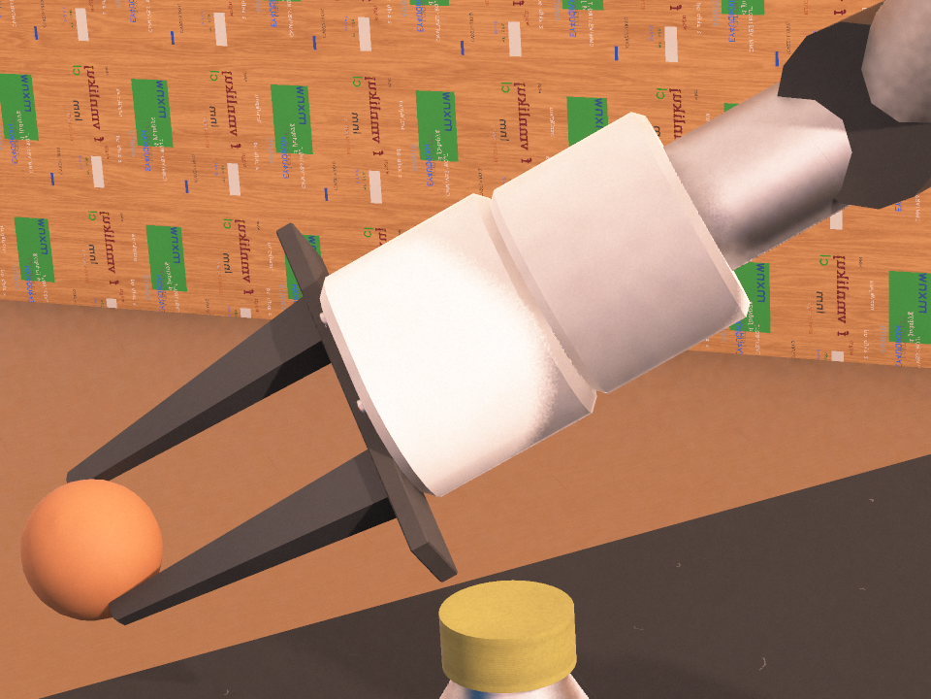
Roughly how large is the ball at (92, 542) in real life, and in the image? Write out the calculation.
Actual size ≈ 4.2 cm
Endpoints: (38, 595), (139, 498)
Size in pixels = sqrt((139 - 38)^2 + (595 - 498)^2) = 140 px
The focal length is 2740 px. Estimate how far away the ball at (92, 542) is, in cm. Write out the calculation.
Distance = focal length * actual size / size in pixels = 2740 * 4.2 / 140 = 82.2 cm
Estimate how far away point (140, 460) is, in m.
0.841
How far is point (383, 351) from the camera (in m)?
0.791
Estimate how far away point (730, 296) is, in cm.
78.5
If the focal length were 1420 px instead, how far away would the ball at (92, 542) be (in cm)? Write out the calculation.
Distance = focal length * actual size / size in pixels = 1420 * 4.2 / 140 = 42.6 cm
